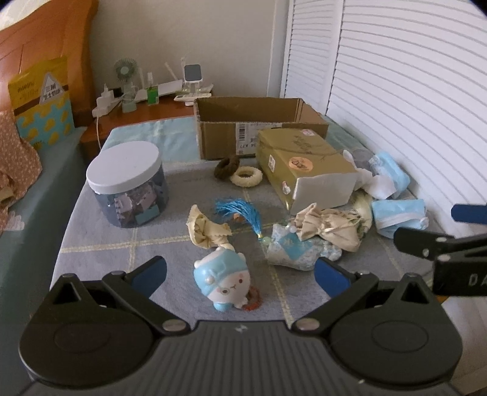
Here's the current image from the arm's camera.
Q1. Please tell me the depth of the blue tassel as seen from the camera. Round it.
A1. 0.27 metres from the camera.

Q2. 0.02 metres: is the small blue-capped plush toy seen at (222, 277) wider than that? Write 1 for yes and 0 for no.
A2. 1

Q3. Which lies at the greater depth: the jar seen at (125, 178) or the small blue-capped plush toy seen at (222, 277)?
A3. Looks like the jar.

